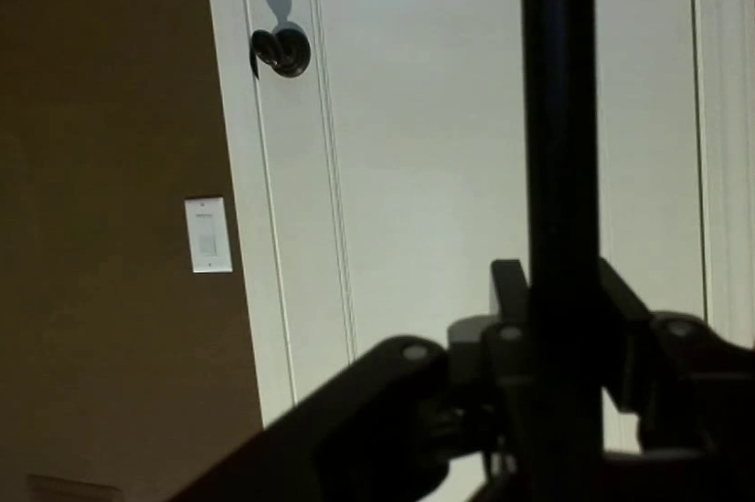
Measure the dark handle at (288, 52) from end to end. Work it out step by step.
Actual size ≈ 7.9 cm
Opposite edges: (252, 52), (310, 52)
Size in the image = 310 − 252 = 58 px
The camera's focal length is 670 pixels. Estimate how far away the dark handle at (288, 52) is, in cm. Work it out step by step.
Distance = focal length × actual size ÷ size in the image = 670 × 7.9 ÷ 58 = 91.3 cm
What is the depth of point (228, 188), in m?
1.020
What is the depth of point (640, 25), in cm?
77.2
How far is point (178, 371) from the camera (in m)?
1.104
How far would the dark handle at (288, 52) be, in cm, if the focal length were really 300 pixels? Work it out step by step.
Distance = focal length × actual size ÷ size in the image = 300 × 7.9 ÷ 58 = 40.9 cm
